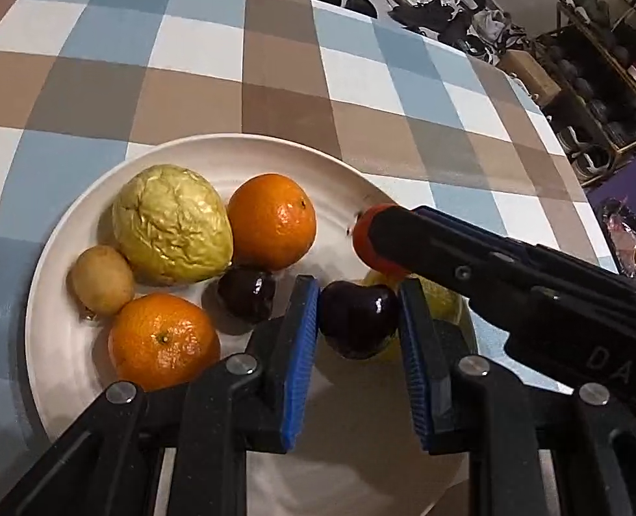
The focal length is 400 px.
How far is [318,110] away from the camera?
0.850 ft

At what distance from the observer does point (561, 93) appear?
1.30 m

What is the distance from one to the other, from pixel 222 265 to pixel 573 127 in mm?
1662

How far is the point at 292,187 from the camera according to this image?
0.17 metres

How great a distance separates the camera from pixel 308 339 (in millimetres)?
107

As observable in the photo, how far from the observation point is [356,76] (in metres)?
0.29

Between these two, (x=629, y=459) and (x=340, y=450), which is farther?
(x=340, y=450)

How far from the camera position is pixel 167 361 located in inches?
4.94

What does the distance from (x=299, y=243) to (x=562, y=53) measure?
5.654 ft

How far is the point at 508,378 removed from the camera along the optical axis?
0.07 meters

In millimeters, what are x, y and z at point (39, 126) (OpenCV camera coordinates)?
(-156, -63, 172)

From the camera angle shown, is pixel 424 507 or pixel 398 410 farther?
pixel 398 410

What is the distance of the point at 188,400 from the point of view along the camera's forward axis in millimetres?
75

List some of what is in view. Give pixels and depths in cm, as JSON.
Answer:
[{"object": "kiwi", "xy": [101, 280], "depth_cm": 13.2}, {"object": "beige plate", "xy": [63, 363], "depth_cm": 12.7}, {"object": "checked tablecloth", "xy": [173, 57], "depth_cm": 23.0}, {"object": "dark plum", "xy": [247, 293], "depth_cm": 16.0}, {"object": "wrinkled yellow fruit", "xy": [171, 223], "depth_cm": 13.6}]

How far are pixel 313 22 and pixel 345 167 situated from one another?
191 mm

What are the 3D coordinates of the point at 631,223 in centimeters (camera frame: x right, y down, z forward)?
(71.8, -4.6, 71.5)

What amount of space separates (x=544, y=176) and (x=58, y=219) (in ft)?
1.29

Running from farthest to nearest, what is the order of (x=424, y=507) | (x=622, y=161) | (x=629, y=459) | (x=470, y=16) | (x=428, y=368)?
(x=470, y=16)
(x=622, y=161)
(x=424, y=507)
(x=428, y=368)
(x=629, y=459)
